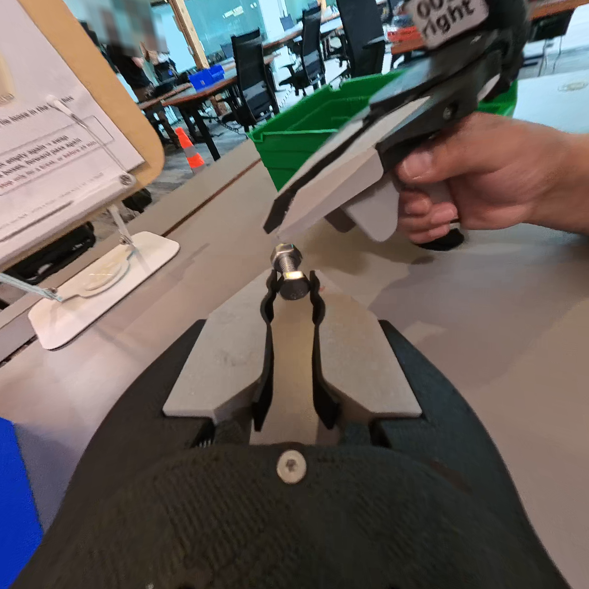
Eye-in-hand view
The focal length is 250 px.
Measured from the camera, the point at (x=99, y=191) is 27.7 centimetres away.
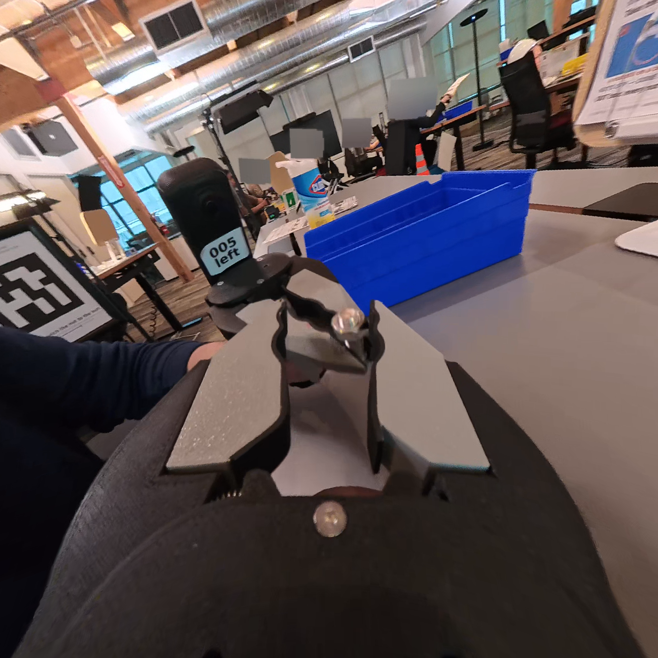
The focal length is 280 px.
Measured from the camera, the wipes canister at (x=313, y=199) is 79.0 centimetres away.
